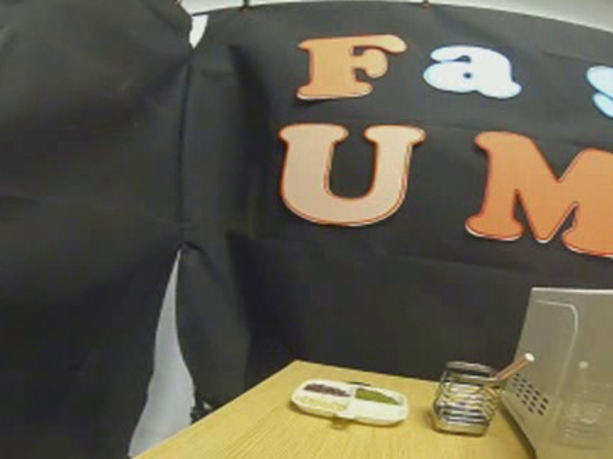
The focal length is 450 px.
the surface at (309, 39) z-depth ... 1163 millimeters.
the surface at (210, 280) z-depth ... 1045 millimeters.
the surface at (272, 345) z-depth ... 1033 millimeters.
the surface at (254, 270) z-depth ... 1040 millimeters.
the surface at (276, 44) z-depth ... 1182 millimeters.
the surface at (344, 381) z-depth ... 750 millimeters.
